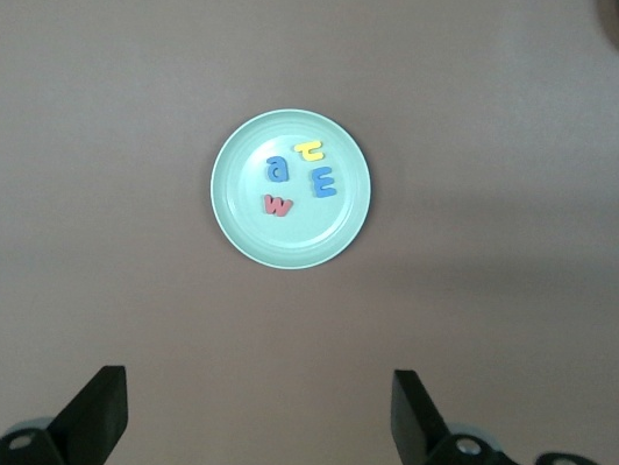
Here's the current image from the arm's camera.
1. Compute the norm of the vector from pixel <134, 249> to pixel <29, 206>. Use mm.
155 mm
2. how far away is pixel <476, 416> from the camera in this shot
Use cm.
64.0 cm
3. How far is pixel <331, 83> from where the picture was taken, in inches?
22.1 in
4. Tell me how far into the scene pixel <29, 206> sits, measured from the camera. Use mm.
593 mm
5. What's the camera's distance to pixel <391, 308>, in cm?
61.2 cm
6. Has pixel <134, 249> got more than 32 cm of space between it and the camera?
yes
